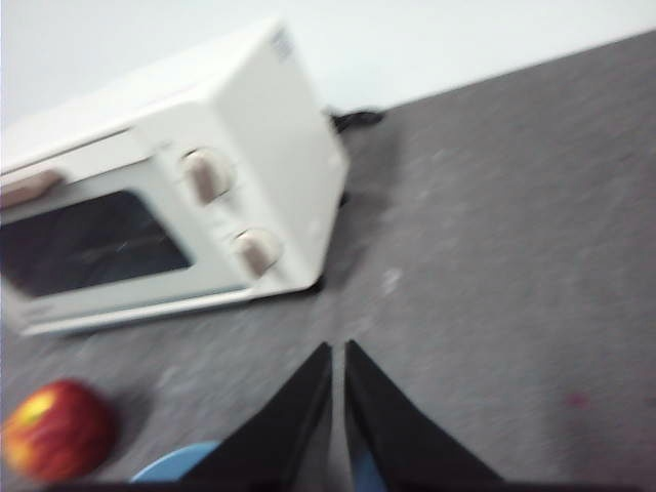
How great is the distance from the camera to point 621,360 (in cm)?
27.5

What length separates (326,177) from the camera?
1.494 ft

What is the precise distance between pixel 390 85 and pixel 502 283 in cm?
43.5

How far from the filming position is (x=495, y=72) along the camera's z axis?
656mm

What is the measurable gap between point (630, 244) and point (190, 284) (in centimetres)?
36.0

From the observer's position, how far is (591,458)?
0.241m

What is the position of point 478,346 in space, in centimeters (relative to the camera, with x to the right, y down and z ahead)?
(9.8, 7.0, 31.9)

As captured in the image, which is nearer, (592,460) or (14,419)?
(592,460)

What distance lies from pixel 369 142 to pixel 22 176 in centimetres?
41.4

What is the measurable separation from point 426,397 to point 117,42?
2.313 feet

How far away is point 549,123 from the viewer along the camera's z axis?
1.661ft

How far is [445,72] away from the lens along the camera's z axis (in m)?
0.668

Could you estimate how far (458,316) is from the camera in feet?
1.135

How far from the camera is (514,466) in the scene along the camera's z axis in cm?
25.2

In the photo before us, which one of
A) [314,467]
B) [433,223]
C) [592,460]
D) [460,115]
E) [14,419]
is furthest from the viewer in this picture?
[460,115]

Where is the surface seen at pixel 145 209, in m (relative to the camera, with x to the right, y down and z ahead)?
(-0.152, -0.028, 0.368)

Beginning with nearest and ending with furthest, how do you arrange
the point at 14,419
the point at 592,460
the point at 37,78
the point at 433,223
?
1. the point at 592,460
2. the point at 14,419
3. the point at 433,223
4. the point at 37,78

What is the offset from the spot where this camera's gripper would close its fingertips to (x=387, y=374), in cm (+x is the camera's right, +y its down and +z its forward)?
(3.6, 6.3, 20.5)

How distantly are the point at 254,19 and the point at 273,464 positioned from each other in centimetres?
69.9

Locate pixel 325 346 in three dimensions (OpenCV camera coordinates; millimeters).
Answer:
(-3, 27, 120)

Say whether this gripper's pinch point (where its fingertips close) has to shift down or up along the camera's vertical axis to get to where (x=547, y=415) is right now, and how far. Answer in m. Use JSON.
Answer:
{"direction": "down", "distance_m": 0.068}

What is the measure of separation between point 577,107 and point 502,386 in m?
0.366

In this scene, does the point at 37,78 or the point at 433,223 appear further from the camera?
the point at 37,78

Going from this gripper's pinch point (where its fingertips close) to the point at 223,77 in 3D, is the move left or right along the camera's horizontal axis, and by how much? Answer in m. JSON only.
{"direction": "left", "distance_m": 0.078}

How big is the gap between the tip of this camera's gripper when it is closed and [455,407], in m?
0.197

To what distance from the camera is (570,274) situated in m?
0.338

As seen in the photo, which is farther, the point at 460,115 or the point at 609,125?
the point at 460,115
